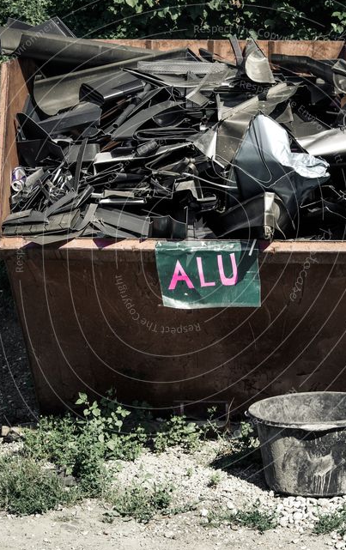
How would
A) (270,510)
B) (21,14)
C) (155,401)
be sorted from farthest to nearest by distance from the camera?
(21,14), (155,401), (270,510)

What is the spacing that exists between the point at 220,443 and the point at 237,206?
140 cm

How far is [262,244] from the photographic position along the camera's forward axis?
4269 mm

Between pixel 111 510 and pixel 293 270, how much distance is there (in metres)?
1.51

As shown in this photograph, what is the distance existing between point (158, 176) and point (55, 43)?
1.52m

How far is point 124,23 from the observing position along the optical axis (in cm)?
904

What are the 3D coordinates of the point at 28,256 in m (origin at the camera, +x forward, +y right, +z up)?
(4.36, -0.74, 0.10)

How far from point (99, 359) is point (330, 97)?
2104 millimetres

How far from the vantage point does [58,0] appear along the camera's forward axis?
10.7m

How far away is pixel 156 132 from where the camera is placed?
4.82 meters

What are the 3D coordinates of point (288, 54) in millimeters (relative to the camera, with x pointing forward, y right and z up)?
(6017, 833, 1586)

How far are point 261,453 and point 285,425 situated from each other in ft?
0.98

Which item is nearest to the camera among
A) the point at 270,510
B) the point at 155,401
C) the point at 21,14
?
the point at 270,510

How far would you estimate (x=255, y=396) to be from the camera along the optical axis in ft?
15.8

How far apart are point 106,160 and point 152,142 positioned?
0.28 metres

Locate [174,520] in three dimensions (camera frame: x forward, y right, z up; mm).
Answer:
(4097, 9, -1190)

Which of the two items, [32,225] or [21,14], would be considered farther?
[21,14]

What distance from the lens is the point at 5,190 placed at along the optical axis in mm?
4670

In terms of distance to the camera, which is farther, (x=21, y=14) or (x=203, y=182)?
(x=21, y=14)

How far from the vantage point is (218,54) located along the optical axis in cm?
608

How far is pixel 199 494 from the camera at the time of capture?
4.32 m

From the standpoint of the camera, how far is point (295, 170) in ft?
13.9
